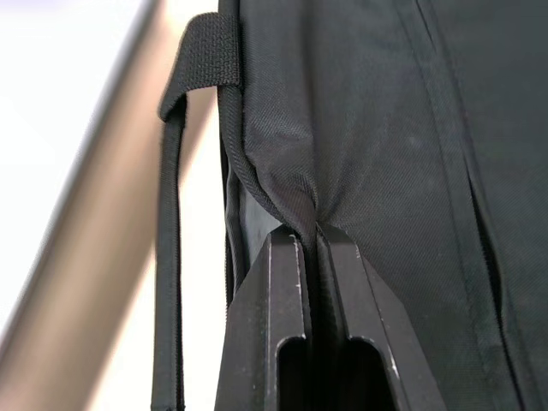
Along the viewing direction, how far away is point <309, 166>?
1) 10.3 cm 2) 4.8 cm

1)

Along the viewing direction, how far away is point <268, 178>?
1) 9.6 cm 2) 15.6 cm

1)

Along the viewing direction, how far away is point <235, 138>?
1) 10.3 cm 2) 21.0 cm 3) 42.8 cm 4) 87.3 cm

1)

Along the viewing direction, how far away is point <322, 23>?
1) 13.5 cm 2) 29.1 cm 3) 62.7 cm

1)

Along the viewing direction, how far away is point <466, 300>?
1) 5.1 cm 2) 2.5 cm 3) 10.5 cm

3)

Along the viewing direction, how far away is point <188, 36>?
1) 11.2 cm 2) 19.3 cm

1)

